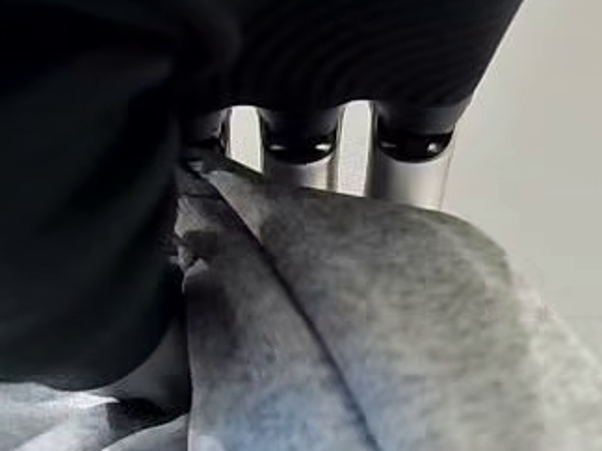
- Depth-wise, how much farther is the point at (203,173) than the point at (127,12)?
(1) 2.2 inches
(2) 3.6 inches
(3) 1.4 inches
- (1) 2.2 inches
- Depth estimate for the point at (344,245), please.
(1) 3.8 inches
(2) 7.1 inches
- (1) 3.8 inches
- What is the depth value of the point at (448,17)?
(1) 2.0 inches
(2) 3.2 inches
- (2) 3.2 inches
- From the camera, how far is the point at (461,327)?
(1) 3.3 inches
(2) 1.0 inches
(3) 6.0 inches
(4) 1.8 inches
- (1) 3.3 inches
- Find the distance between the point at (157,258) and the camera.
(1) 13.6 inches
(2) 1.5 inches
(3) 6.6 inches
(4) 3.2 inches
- (4) 3.2 inches
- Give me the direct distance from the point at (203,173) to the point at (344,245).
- 1.3 inches
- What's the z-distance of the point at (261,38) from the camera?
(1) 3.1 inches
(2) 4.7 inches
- (1) 3.1 inches
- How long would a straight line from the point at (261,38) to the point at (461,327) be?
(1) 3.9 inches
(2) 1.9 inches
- (2) 1.9 inches
